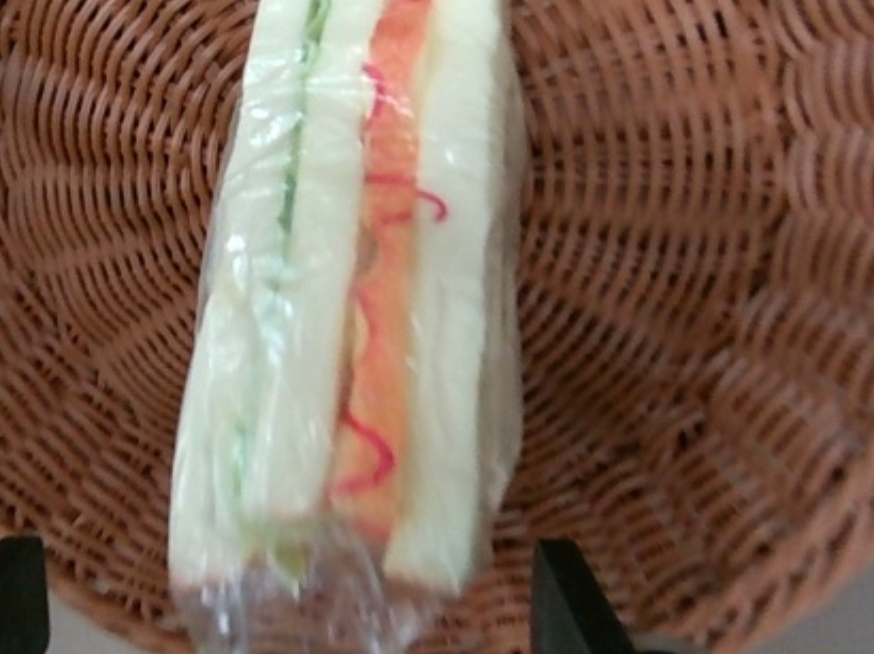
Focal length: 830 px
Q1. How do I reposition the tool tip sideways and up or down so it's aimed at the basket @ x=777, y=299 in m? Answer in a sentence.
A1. Slide 0.114 metres to the right and 0.043 metres up.

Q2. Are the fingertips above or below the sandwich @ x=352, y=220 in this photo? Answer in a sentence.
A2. The fingertips appear below the sandwich @ x=352, y=220 in the photo.

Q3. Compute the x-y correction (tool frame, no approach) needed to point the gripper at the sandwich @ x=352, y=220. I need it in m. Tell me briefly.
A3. 0.011 metres to the right and 0.067 metres up.

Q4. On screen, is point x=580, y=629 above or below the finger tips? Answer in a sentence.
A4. Point x=580, y=629 appears below the finger tips in the image.

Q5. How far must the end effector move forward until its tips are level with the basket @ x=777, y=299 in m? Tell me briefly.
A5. Approx. 0.043 metres.

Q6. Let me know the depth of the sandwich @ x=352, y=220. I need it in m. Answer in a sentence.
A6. Its depth is about 0.139 metres.

